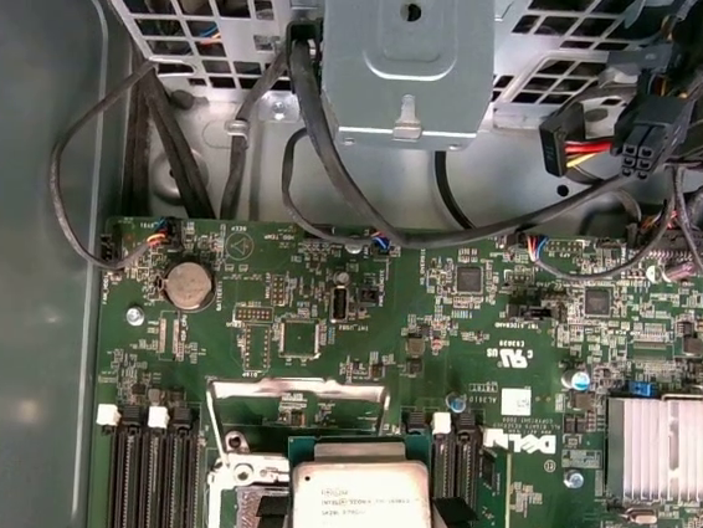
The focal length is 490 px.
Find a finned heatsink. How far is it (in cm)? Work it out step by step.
Pixel: (662, 440)
Edge pixels: (662, 500), (664, 400)
Size in the image = √((664 - 662)² + (500 - 400)²) = 100 px
True size ≈ 4.1 cm
Distance = focal length × true size / size in the image = 490 × 4.1 / 100 = 20.1 cm
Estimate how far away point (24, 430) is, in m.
0.17
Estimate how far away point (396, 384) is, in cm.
21.5
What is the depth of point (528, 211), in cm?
23.4
